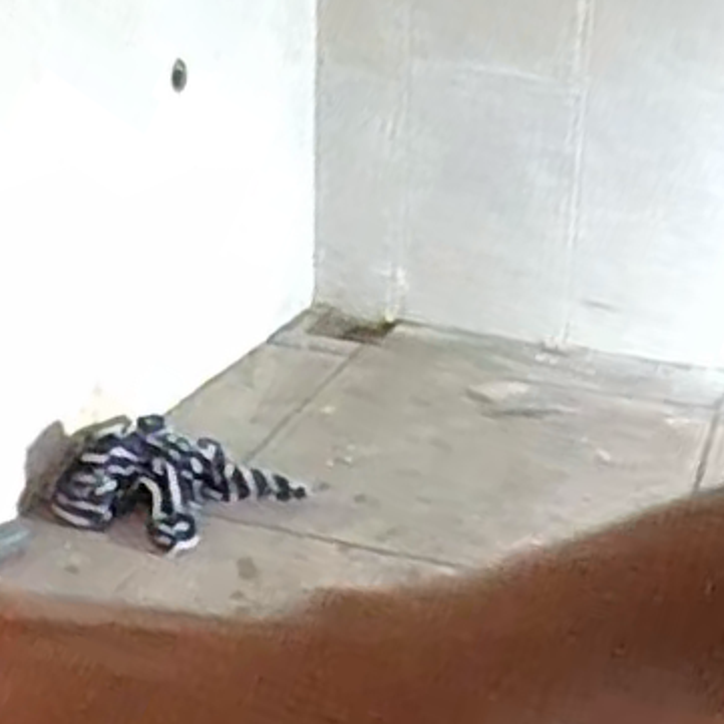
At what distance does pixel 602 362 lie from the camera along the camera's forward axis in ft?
5.97

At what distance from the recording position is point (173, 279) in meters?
1.86

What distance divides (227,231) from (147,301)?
174 mm

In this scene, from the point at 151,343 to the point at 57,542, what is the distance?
714mm

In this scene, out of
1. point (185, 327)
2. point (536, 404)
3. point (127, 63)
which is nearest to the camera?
point (127, 63)

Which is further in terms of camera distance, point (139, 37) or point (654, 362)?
point (654, 362)

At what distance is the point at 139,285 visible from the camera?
1.85 meters

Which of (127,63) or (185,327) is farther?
(185,327)

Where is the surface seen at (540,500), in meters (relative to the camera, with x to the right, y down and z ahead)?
(0.194, 0.151, 1.381)

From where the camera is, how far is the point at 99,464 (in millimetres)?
1330

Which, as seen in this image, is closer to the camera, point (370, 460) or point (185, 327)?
point (370, 460)

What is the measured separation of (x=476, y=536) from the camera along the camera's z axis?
1.33 m

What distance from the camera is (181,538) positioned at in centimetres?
129.2

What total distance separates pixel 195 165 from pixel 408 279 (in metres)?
0.39

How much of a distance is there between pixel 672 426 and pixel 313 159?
0.61m

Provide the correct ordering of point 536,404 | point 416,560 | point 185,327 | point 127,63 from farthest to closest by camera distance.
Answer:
point 185,327 > point 536,404 > point 127,63 > point 416,560

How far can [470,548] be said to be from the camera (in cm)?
132.0

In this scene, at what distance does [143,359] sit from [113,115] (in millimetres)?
524

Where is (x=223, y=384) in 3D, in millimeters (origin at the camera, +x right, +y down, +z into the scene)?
(-181, 29, 1645)

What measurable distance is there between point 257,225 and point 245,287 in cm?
13.1

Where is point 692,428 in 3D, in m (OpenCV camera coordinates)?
(0.413, 0.084, 1.603)

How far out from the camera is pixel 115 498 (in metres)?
1.31

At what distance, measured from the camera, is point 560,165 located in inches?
67.01
